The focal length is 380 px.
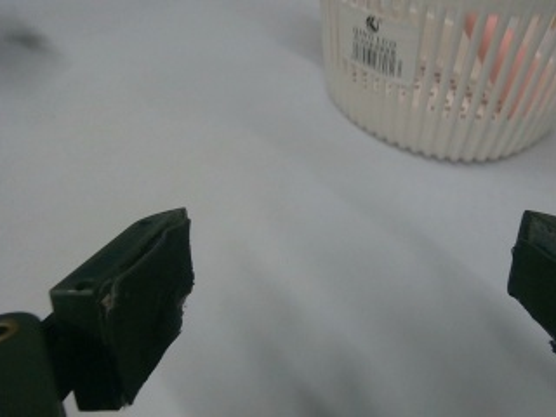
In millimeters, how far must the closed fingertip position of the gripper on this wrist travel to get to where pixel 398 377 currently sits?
66

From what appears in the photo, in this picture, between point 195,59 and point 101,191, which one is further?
point 195,59

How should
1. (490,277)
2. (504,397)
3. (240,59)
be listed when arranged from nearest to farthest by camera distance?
(504,397), (490,277), (240,59)

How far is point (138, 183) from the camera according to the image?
218 mm

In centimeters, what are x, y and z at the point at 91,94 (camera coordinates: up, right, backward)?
(8.3, -13.5, -28.6)

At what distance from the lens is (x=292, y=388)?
0.452ft

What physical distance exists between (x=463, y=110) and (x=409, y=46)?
4.3cm

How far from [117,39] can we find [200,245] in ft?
0.83

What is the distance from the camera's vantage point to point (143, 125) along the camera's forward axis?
0.835 feet

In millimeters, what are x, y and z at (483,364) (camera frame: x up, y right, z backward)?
(-58, 77, -134)

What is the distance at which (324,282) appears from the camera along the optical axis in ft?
0.54

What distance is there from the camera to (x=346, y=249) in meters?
0.17

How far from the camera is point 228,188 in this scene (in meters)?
0.21

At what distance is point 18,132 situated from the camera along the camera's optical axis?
262 millimetres

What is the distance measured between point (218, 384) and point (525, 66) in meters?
0.18

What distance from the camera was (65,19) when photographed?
380mm

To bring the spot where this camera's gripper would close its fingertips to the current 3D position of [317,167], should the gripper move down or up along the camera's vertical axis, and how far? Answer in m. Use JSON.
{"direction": "up", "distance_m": 0.029}

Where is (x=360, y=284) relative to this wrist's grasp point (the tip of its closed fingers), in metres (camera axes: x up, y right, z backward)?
(-0.026, 0.017, -0.051)

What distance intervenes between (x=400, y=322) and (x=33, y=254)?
17.4 cm

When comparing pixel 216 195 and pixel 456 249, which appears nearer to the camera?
pixel 456 249

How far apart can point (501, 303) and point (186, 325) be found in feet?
0.43

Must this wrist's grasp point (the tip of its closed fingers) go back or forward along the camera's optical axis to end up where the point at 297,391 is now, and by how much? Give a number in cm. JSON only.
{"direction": "forward", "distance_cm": 2.5}

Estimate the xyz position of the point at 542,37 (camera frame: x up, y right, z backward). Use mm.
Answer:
(70, 109, -144)

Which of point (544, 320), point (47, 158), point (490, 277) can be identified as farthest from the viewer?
point (47, 158)

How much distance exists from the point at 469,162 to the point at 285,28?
21.1cm

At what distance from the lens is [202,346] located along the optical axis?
15.2 cm

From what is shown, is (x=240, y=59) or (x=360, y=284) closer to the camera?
(x=360, y=284)
